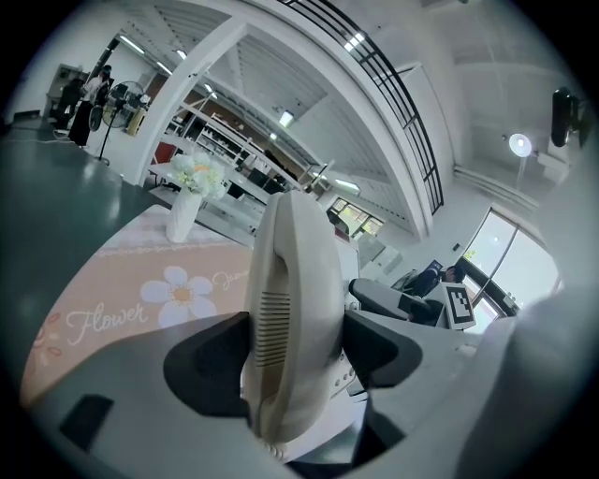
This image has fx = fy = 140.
The surface at [334, 333] lies at a distance from the surface at [346, 210] of about 585 centimetres.
Of the surface at [424, 187] and the surface at [346, 210], the one in front from the camera's view is the surface at [424, 187].
The camera depth at the surface at [327, 180] is 508 centimetres.
Between the surface at [413, 166] and the surface at [334, 333], the one that comes first in depth is the surface at [334, 333].
The distance from the camera to the surface at [416, 166] comes out to 179 centimetres.
The surface at [366, 240] sits 388 centimetres from the camera.
